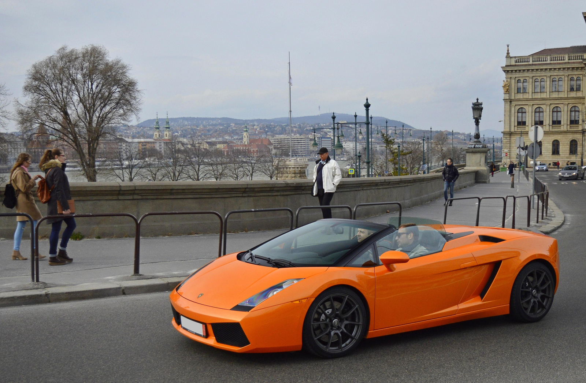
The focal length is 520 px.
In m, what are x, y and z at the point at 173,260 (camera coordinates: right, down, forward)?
(-1.95, 1.13, 8.43)

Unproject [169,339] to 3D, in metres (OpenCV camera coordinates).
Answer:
(-1.15, 1.38, 4.83)

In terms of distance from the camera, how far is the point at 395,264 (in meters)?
4.58

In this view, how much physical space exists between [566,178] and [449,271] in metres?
57.0

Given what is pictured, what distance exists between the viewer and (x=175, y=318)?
4.50 m

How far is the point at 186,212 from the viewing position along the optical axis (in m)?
7.77

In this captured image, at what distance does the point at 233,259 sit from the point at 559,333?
321 centimetres

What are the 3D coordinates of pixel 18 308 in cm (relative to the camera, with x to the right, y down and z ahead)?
(-318, 135, 598)

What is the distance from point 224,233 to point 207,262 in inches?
22.4

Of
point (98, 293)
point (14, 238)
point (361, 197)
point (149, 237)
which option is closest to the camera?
point (98, 293)

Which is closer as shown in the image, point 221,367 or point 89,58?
point 221,367

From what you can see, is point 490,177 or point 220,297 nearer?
point 220,297

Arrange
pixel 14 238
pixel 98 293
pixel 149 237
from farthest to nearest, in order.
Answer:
pixel 149 237, pixel 14 238, pixel 98 293

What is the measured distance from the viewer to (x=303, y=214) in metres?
13.1

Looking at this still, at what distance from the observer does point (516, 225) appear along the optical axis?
14.1 meters

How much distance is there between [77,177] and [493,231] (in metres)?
56.5

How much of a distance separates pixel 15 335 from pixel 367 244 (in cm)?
346

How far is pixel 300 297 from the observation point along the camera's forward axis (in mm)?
4020

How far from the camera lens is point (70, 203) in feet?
26.9

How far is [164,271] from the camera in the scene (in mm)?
7578

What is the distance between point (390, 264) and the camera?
448 cm

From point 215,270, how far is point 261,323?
3.46ft

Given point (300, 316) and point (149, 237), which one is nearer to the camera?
point (300, 316)
